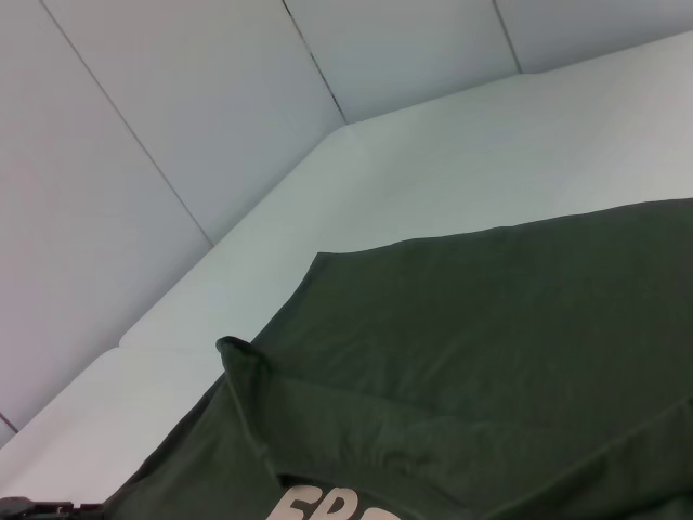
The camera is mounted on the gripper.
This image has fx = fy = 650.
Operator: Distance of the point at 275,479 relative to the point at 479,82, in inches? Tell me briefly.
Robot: I'd say 28.9 in.
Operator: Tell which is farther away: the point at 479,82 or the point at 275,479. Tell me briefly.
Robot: It would be the point at 479,82.
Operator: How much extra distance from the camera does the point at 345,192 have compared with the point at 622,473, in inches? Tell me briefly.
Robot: That's about 23.1 in.
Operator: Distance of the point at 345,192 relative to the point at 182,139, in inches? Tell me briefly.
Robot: They're about 11.2 in apart.
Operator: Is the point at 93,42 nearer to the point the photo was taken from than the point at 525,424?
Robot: No
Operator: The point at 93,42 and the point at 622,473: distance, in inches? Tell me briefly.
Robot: approx 34.2 in
